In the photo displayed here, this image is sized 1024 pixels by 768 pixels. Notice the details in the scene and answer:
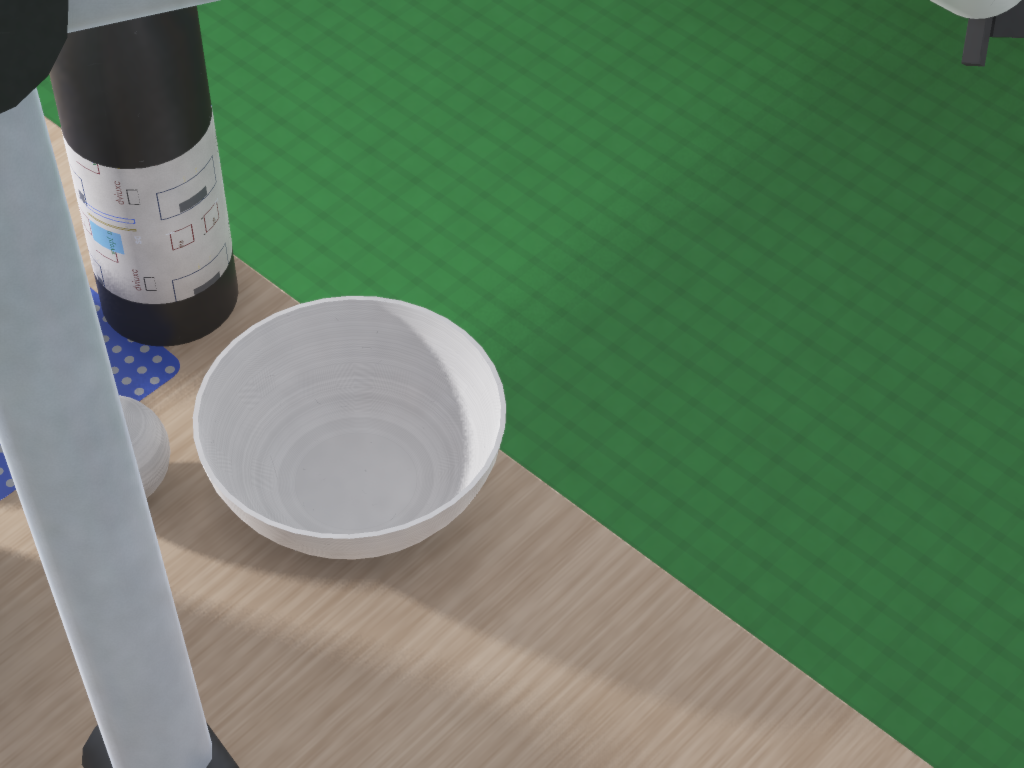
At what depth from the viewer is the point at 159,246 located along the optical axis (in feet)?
4.09

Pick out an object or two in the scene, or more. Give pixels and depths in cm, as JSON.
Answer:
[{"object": "bowl", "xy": [350, 425], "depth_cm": 126.9}]

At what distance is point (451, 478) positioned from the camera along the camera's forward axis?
1.23 meters

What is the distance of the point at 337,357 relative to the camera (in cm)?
126.9

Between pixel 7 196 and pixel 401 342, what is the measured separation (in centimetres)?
62.6

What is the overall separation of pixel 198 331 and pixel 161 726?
0.46 meters

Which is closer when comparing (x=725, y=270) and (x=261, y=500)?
(x=261, y=500)

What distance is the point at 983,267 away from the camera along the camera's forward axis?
250.2cm

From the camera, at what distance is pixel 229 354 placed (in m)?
1.23

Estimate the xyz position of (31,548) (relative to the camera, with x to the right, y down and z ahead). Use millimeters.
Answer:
(-280, 96, 1217)

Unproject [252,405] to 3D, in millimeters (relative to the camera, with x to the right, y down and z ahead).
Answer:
(-155, 13, 1248)

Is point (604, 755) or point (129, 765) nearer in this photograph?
point (129, 765)

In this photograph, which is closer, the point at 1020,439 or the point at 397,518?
the point at 397,518

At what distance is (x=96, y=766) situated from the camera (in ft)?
3.16

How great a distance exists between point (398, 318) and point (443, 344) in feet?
0.10

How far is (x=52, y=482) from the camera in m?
0.75

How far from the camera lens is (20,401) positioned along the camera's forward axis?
0.72 metres

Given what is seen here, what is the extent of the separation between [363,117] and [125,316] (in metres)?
1.40
